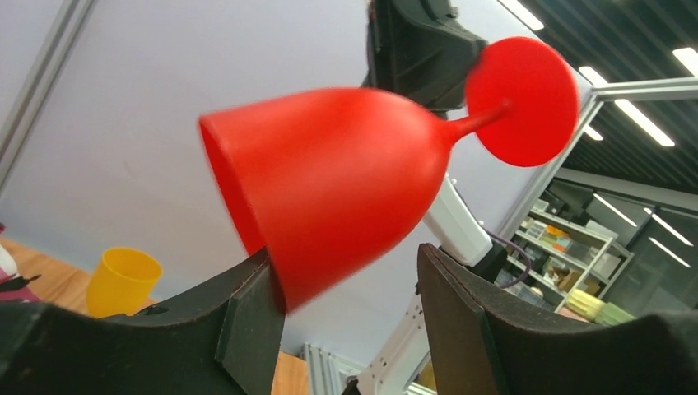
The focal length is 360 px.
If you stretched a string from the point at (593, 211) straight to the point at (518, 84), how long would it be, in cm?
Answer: 519.1 centimeters
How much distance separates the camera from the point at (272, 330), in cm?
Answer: 11.4 centimeters
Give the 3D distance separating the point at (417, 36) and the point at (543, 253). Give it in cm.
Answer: 486.0 centimeters
